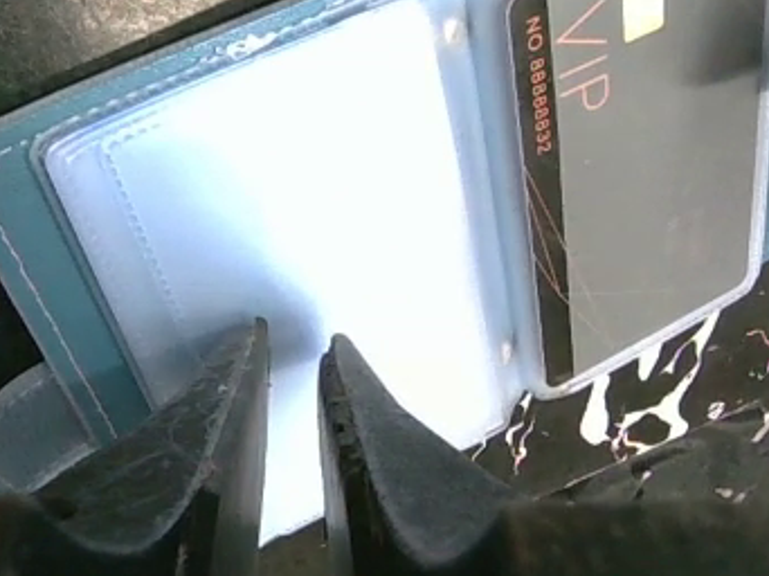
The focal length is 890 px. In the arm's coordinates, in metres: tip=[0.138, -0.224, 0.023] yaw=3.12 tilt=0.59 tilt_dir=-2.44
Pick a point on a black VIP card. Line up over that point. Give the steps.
Black VIP card: pixel (639, 46)
Spot straight below the gripper: (279, 336)
Error right in the picture ≈ 0.063 m
Error up in the picture ≈ 0.045 m
Picture right, in the arm's axes = (cos(yaw), sin(yaw)) = (cos(3.12), sin(3.12)) = (-1.000, 0.022)
Picture up, in the arm's axes = (-sin(yaw), cos(yaw)) = (-0.022, -1.000)
Move = error right * picture right + error up * picture up = 0.063 * (-1.000, 0.022) + 0.045 * (-0.022, -1.000) = (-0.064, -0.044) m
Goal = tip + move = (0.138, -0.224) + (-0.064, -0.044) = (0.074, -0.268) m
Distance to move = sqrt((-0.064)^2 + (-0.044)^2) = 0.078 m
Lined up to begin with (within 0.02 m)? 0.078 >= 0.02, so no
